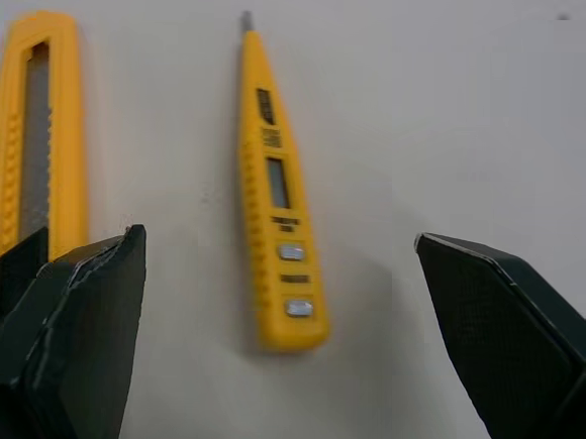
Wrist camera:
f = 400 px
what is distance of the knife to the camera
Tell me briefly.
The depth is 12.7 cm.
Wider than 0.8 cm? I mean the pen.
Yes.
